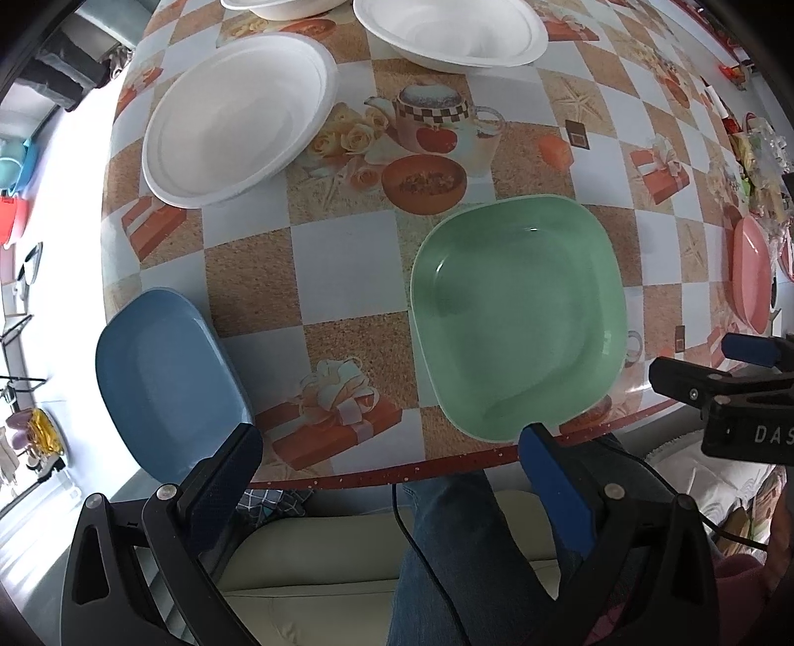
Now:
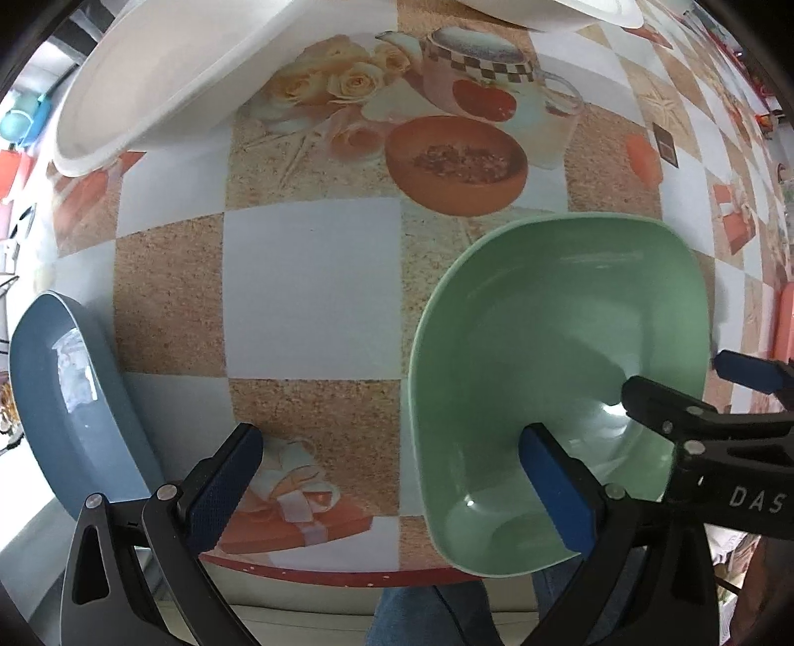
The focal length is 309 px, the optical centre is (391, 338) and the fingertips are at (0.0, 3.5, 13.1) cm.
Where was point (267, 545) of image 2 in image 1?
[330, 449]
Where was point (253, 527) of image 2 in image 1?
[319, 436]
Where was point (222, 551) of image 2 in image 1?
[292, 468]
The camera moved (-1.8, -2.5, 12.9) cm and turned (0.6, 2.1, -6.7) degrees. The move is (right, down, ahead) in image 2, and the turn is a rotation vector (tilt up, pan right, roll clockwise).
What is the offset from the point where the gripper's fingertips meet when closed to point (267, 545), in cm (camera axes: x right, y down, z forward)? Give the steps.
Same point in image 1: (330, 449)
Lens distortion: too large to triangulate
Depth ≈ 11.6 cm
Right of the camera ≈ -6.0 cm
Down from the camera ≈ 10.1 cm
Offset = (right, down, depth) - fingertips = (-6.0, 10.1, 11.6) - (0.0, 3.5, 13.1) = (-6.0, 6.6, -1.5) cm
Is that point where the fingertips would close? no
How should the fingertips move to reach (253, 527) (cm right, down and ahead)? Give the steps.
Same point in image 1: (319, 436)
Lens distortion: too large to triangulate
Depth ≈ 11.4 cm
Right of the camera ≈ -6.5 cm
Down from the camera ≈ 8.9 cm
Offset = (right, down, depth) - fingertips = (-6.5, 8.9, 11.4) - (0.0, 3.5, 13.1) = (-6.5, 5.4, -1.7) cm
Is that point where the fingertips would close? no
